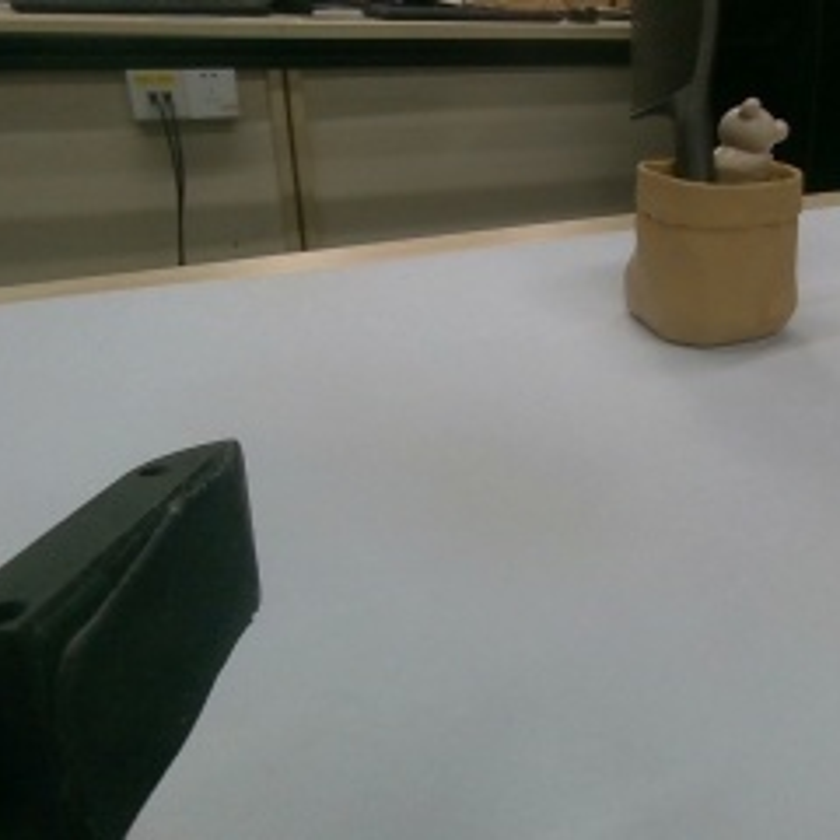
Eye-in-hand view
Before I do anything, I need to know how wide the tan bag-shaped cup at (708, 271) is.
I'd put it at 75 mm.
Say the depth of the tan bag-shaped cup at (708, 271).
Close to 342 mm.
